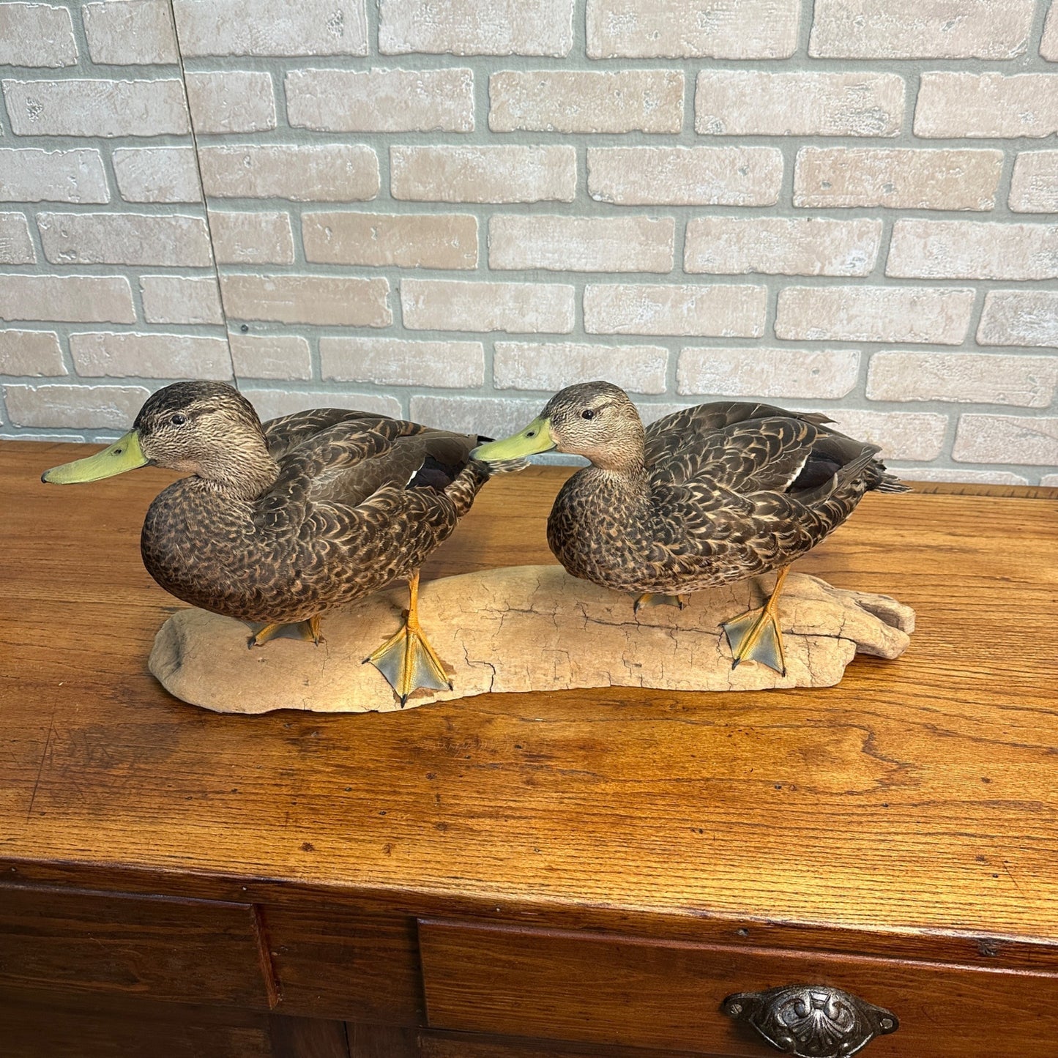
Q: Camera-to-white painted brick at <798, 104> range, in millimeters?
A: 1194 millimetres
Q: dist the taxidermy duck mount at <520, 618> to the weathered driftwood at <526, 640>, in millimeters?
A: 26 millimetres
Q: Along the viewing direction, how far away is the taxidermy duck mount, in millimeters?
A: 1079 millimetres
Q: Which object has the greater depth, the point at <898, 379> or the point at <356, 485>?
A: the point at <898, 379>
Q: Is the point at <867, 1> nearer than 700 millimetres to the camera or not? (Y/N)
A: N
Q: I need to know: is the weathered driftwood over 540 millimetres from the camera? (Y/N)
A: Y
